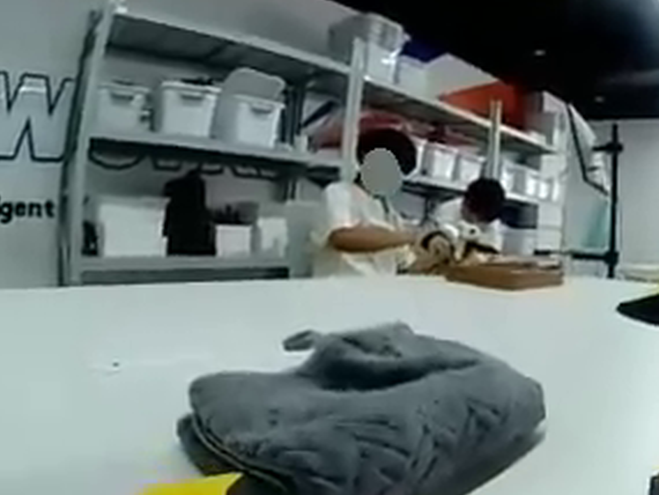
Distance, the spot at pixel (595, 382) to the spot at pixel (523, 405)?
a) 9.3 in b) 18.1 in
a) 9.3 in
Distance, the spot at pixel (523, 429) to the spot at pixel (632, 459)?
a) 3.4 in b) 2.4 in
a) 3.4 in
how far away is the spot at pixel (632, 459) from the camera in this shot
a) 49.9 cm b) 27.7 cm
b) 27.7 cm
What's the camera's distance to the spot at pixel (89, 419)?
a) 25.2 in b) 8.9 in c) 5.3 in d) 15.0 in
d) 15.0 in
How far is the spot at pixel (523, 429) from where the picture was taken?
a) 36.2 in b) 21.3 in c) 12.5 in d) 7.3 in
c) 12.5 in
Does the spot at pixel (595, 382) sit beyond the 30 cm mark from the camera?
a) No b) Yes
b) Yes
